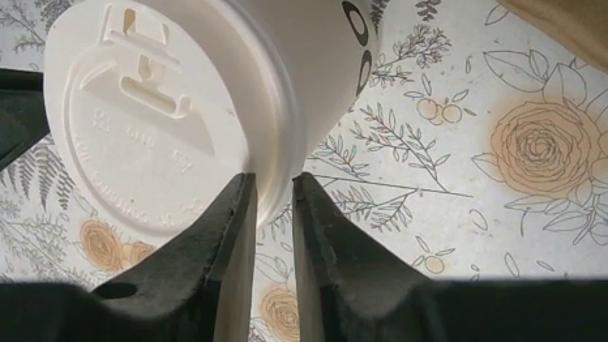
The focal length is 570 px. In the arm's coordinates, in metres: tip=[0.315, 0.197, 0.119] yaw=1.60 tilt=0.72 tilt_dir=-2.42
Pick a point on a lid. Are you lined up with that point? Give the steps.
Lid: at (138, 105)
Spot straight below the gripper: (407, 76)
Error right in the picture: about -0.043 m
Error up in the picture: about 0.015 m (measured parallel to the ground, though from here the point appears below the landing spot)
Picture right, in the arm's axes = (cos(yaw), sin(yaw)) = (cos(1.60), sin(1.60)) = (-0.029, 1.000)
Picture up, in the arm's axes = (-sin(yaw), cos(yaw)) = (-1.000, -0.029)
Move = error right * picture right + error up * picture up = -0.043 * (-0.029, 1.000) + 0.015 * (-1.000, -0.029) = (-0.014, -0.043) m
Target = tip + move = (0.315, 0.197) + (-0.014, -0.043) = (0.301, 0.154) m
Length of the move = sqrt((-0.014)^2 + (-0.043)^2) = 0.045 m
Lined up (within 0.02 m)? 0.045 >= 0.02, so no
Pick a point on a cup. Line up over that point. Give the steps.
Cup: at (208, 67)
Spot straight below the gripper: (407, 76)
Error right in the picture: about -0.020 m
Error up in the picture: about 0.029 m
Picture right, in the arm's axes = (cos(yaw), sin(yaw)) = (cos(1.60), sin(1.60)) = (-0.029, 1.000)
Picture up, in the arm's axes = (-sin(yaw), cos(yaw)) = (-1.000, -0.029)
Move = error right * picture right + error up * picture up = -0.020 * (-0.029, 1.000) + 0.029 * (-1.000, -0.029) = (-0.028, -0.021) m
Target = tip + move = (0.315, 0.197) + (-0.028, -0.021) = (0.287, 0.176) m
Length of the move = sqrt((-0.028)^2 + (-0.021)^2) = 0.035 m
Lined up before the move (within 0.02 m)? 0.035 >= 0.02, so no
